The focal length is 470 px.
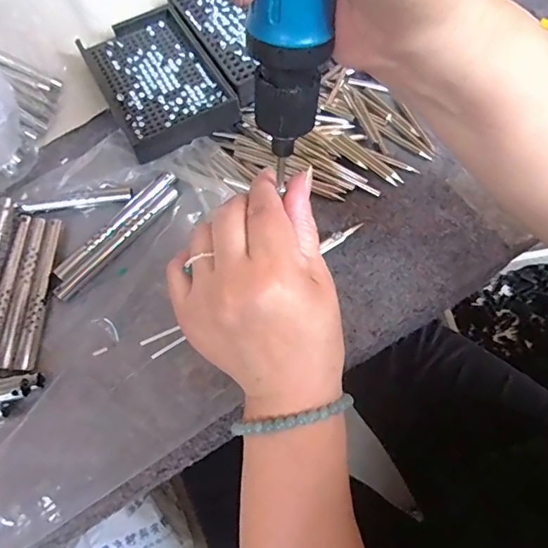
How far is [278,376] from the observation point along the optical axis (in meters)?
0.225

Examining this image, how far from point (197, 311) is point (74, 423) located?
0.131 meters

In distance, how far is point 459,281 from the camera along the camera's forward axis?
1.073 ft

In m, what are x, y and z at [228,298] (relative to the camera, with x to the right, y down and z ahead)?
(-0.020, 0.011, 0.210)

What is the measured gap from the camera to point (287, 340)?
0.701 feet

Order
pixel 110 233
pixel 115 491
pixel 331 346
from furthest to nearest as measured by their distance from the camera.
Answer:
pixel 110 233
pixel 115 491
pixel 331 346

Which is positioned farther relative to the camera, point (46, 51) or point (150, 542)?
point (150, 542)

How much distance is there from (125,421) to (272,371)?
119 mm

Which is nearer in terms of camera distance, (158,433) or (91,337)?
(158,433)

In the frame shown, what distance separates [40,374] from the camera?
30.7cm

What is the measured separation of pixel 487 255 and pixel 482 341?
24.47 inches

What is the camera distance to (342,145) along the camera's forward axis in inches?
14.33

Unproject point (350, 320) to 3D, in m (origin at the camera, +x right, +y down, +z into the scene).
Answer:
(0.052, 0.031, 0.315)

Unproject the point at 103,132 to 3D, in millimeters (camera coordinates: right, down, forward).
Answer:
(-140, -117, 392)

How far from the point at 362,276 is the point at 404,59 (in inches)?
7.19

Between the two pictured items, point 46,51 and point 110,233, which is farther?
point 46,51

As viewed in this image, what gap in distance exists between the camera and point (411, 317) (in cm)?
31.8

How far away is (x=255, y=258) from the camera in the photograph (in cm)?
20.9

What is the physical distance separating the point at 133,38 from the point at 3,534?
14.76 inches

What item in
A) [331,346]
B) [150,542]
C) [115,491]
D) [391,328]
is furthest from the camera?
[150,542]

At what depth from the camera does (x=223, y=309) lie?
0.212m

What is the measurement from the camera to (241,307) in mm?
208

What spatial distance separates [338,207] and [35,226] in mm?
221
